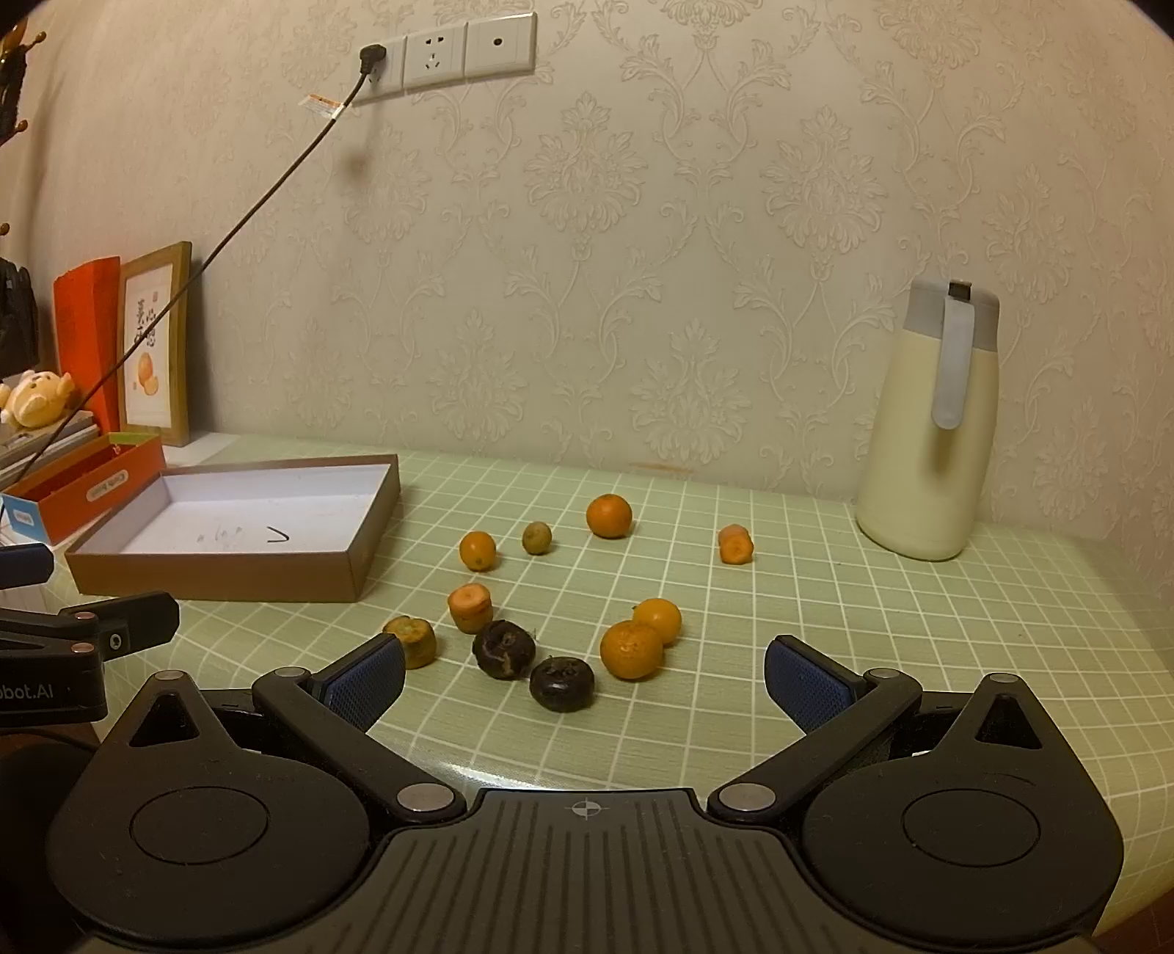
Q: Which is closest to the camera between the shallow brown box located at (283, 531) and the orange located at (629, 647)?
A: That's the orange.
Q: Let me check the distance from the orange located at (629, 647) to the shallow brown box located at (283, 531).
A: Best guess: 381 mm.
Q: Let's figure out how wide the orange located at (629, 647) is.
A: About 40 mm across.
